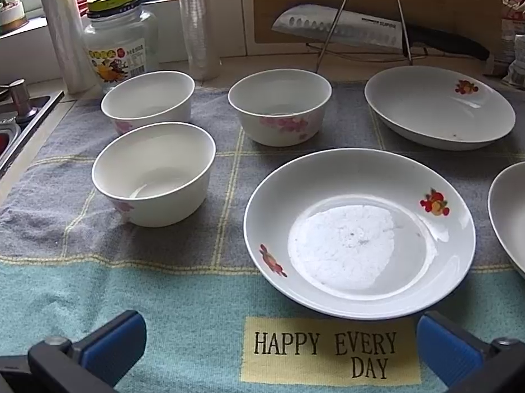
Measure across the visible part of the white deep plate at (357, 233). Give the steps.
True span ~ 17.9 cm
Edge pixels: (244, 234), (474, 234)
Apparent span = 474 - 244 = 230 px
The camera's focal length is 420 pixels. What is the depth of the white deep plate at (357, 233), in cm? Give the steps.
Depth = focal length * true span / apparent span = 420 * 17.9 / 230 = 32.7 cm
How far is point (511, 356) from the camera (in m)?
0.09
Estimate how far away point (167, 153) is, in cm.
39.2
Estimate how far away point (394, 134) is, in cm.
45.5
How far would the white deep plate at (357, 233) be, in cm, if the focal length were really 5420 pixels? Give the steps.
Depth = focal length * true span / apparent span = 5420 * 17.9 / 230 = 421.8 cm
